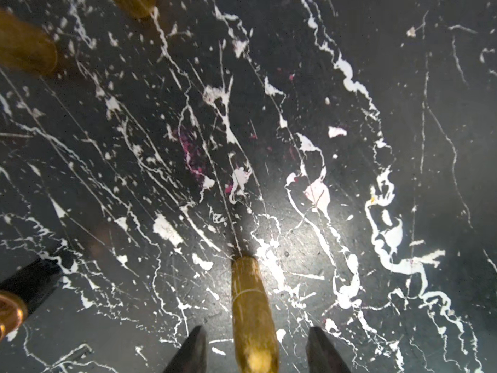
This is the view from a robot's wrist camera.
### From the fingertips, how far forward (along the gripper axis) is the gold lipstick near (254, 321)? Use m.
about 0.006 meters

